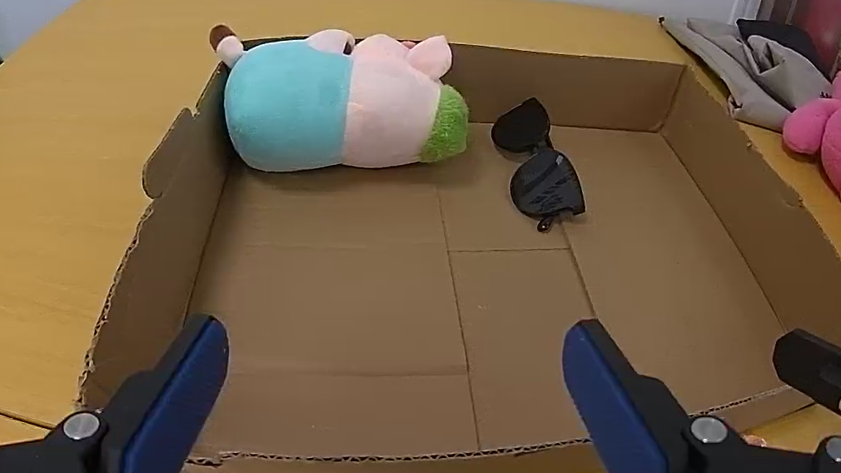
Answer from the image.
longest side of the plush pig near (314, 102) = 0.171 metres.
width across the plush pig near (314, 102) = 0.099 metres.
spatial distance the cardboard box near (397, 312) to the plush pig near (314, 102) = 0.149 metres.
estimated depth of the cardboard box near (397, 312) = 0.299 metres.
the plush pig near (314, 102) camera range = 0.343 metres.
